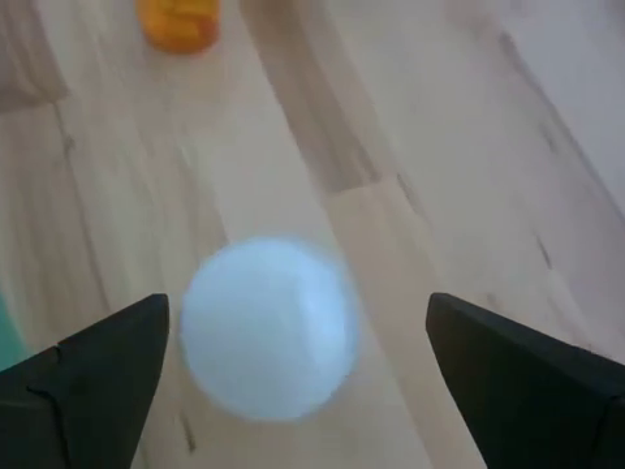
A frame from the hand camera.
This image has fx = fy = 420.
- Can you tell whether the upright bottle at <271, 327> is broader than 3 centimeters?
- Yes.
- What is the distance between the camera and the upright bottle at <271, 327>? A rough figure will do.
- About 10 centimeters from the camera.
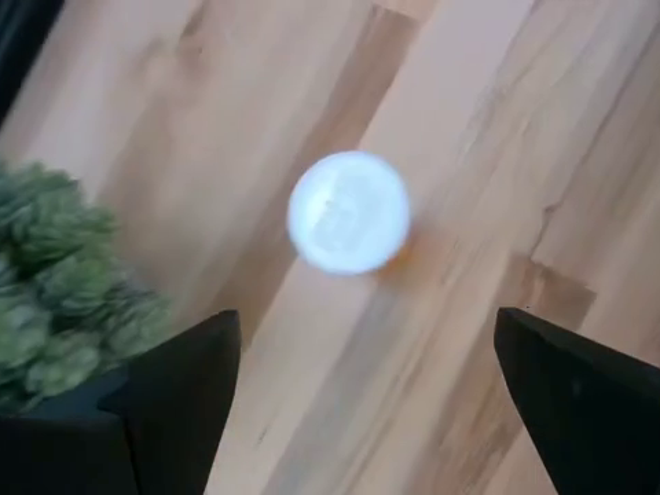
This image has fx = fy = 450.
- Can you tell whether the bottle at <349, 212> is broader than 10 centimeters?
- No.
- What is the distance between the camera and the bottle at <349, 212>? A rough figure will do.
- About 17 centimeters from the camera.
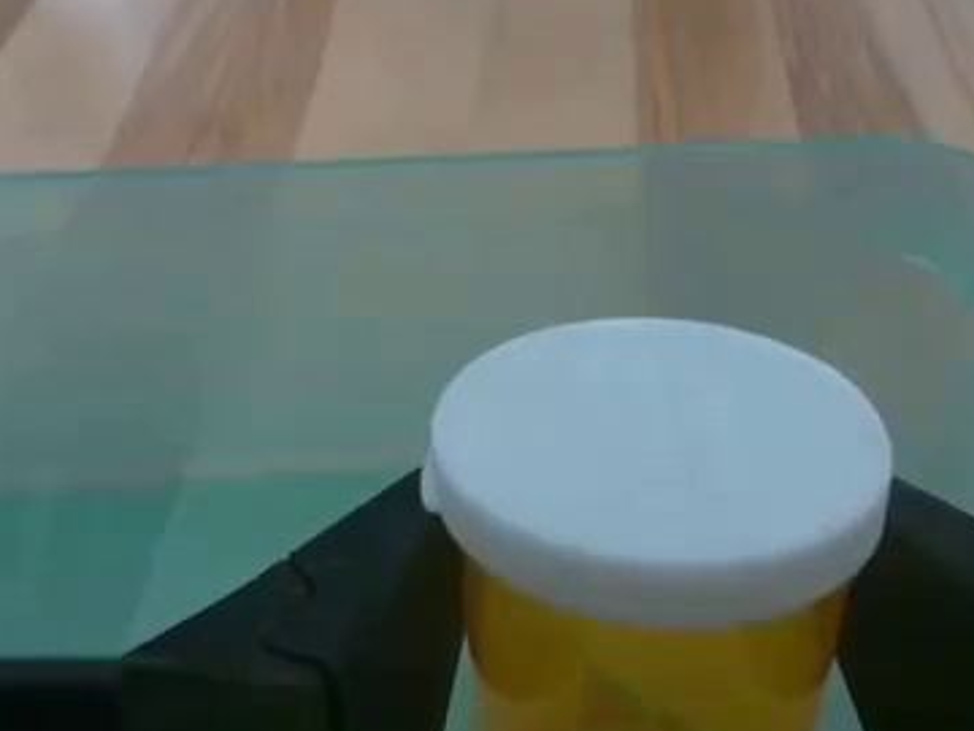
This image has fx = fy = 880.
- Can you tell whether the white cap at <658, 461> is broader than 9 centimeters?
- No.
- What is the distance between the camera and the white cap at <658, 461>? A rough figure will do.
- About 8 centimeters from the camera.
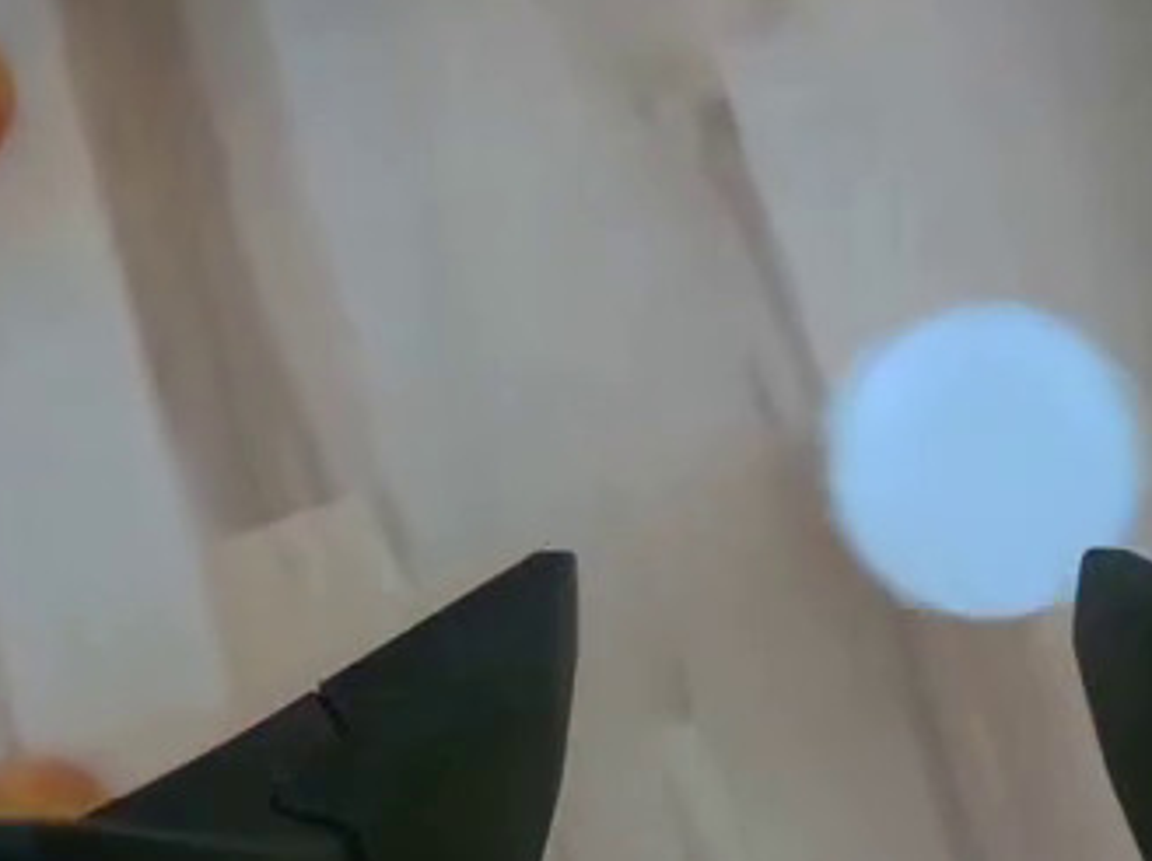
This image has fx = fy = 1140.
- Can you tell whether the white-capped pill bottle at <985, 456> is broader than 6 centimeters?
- No.
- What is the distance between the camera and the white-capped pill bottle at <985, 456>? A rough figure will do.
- About 16 centimeters from the camera.
